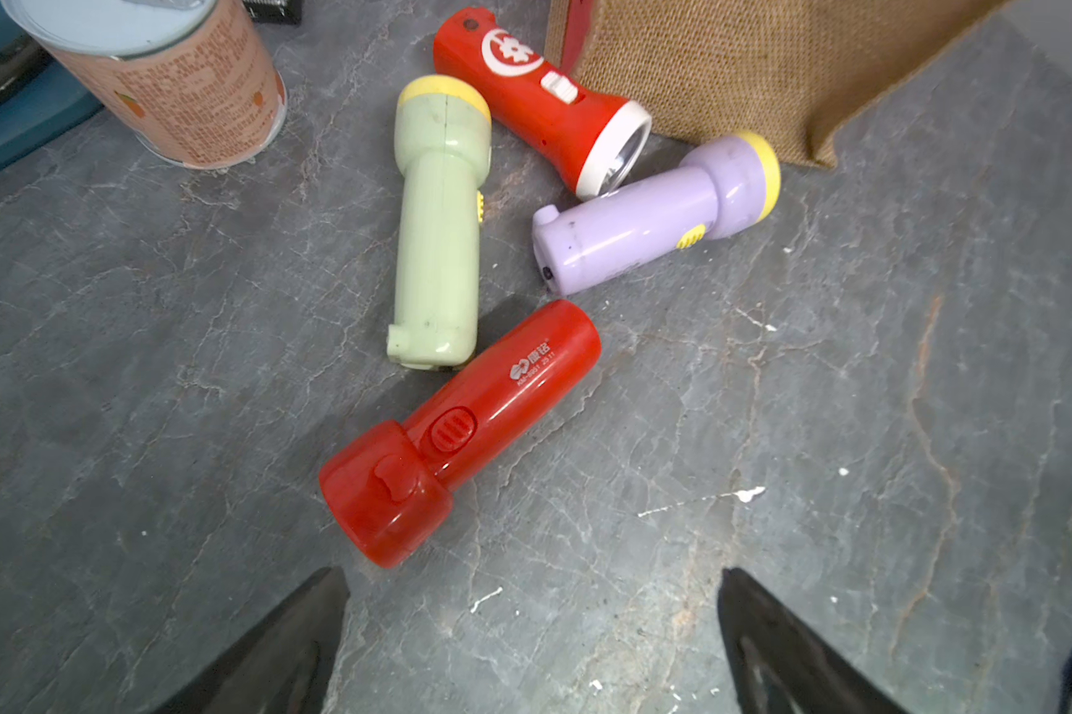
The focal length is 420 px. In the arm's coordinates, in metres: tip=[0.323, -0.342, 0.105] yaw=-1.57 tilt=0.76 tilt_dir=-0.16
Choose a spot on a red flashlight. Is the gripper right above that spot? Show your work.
Red flashlight: at (463, 429)
Where the gripper would land: (501, 529)
Offset right in the picture ≈ -0.018 m
Offset up in the picture ≈ 0.038 m
Picture right, in the arm's axes = (cos(yaw), sin(yaw)) = (cos(-1.57), sin(-1.57)) = (0.001, -1.000)
Picture up, in the arm's axes = (-sin(yaw), cos(yaw)) = (1.000, 0.001)
Move = offset right × picture right + offset up × picture up = -0.018 × (0.001, -1.000) + 0.038 × (1.000, 0.001) = (0.038, 0.018) m
New position = tip + move = (0.323, -0.342) + (0.038, 0.018) = (0.361, -0.324) m
Distance to move = √(0.038² + 0.018²) = 0.042 m
Lined up (within 0.02 m)? 0.042 ≥ 0.02, so no
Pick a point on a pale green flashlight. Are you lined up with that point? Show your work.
Pale green flashlight: at (437, 230)
Where the gripper would land: (501, 529)
Offset right in the picture ≈ -0.032 m
Offset up in the picture ≈ 0.118 m
Picture right, in the arm's axes = (cos(yaw), sin(yaw)) = (cos(-1.57), sin(-1.57)) = (0.001, -1.000)
Picture up, in the arm's axes = (-sin(yaw), cos(yaw)) = (1.000, 0.001)
Move = offset right × picture right + offset up × picture up = -0.032 × (0.001, -1.000) + 0.118 × (1.000, 0.001) = (0.118, 0.032) m
New position = tip + move = (0.323, -0.342) + (0.118, 0.032) = (0.441, -0.310) m
Distance to move = √(0.118² + 0.032²) = 0.122 m
Lined up (within 0.02 m)? 0.122 ≥ 0.02, so no
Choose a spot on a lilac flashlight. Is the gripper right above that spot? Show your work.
Lilac flashlight: at (650, 220)
Where the gripper would land: (501, 529)
Offset right in the picture ≈ 0.065 m
Offset up in the picture ≈ 0.129 m
Picture right, in the arm's axes = (cos(yaw), sin(yaw)) = (cos(-1.57), sin(-1.57)) = (0.001, -1.000)
Picture up, in the arm's axes = (-sin(yaw), cos(yaw)) = (1.000, 0.001)
Move = offset right × picture right + offset up × picture up = 0.065 × (0.001, -1.000) + 0.129 × (1.000, 0.001) = (0.129, -0.065) m
New position = tip + move = (0.323, -0.342) + (0.129, -0.065) = (0.452, -0.407) m
Distance to move = √(0.129² + (-0.065)²) = 0.144 m
Lined up (within 0.02 m)? 0.144 ≥ 0.02, so no
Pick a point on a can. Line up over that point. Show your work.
Can: at (168, 70)
Where the gripper would land: (501, 529)
Offset right in the picture ≈ -0.136 m
Offset up in the picture ≈ 0.166 m
Picture right, in the arm's axes = (cos(yaw), sin(yaw)) = (cos(-1.57), sin(-1.57)) = (0.001, -1.000)
Picture up, in the arm's axes = (-sin(yaw), cos(yaw)) = (1.000, 0.001)
Move = offset right × picture right + offset up × picture up = -0.136 × (0.001, -1.000) + 0.166 × (1.000, 0.001) = (0.166, 0.136) m
New position = tip + move = (0.323, -0.342) + (0.166, 0.136) = (0.489, -0.206) m
Distance to move = √(0.166² + 0.136²) = 0.215 m
Already lined up (within 0.02 m)? 0.215 ≥ 0.02, so no
